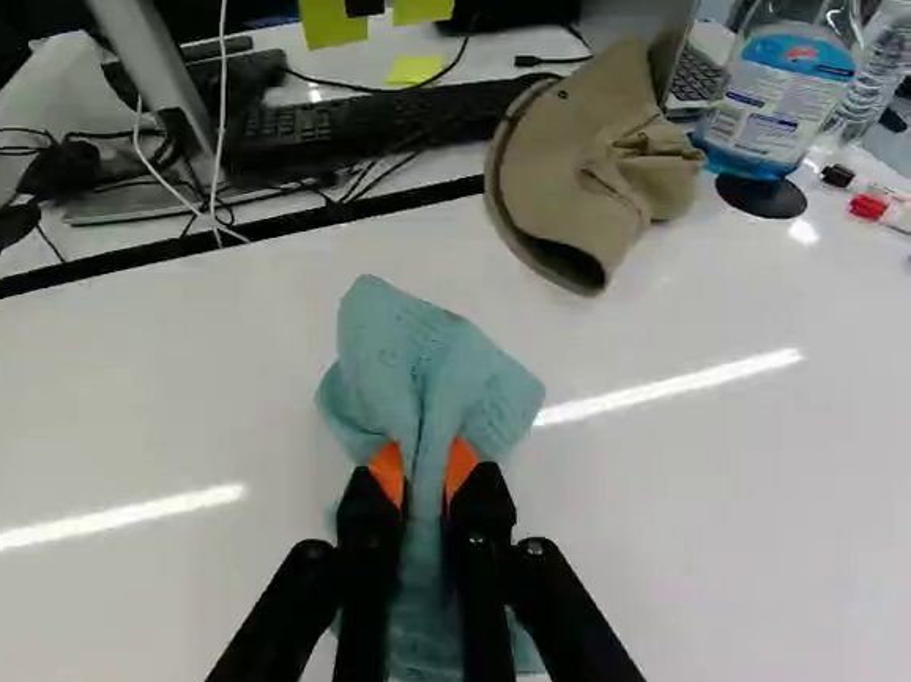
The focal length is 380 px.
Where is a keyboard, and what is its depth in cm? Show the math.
Position in the image: (292, 142)
Endpoints: (225, 149), (502, 116)
Span in pixels = √((502 − 225)² + (149 − 116)²) = 279 px
Real span ≈ 31.5 cm
Depth = focal length × real span / span in pixels = 380 × 31.5 / 279 = 42.9 cm
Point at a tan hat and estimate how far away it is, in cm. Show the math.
Position in the image: (587, 166)
Endpoints: (497, 224), (680, 129)
Span in pixels = √((680 − 497)² + (224 − 129)²) = 206 px
Real span ≈ 21.8 cm
Depth = focal length × real span / span in pixels = 380 × 21.8 / 206 = 40.2 cm
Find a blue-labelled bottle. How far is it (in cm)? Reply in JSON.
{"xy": [790, 68], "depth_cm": 31.6}
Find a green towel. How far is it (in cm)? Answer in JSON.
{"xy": [418, 378], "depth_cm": 15.7}
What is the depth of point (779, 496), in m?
0.23
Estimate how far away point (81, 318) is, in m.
0.35
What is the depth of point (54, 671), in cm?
20.4
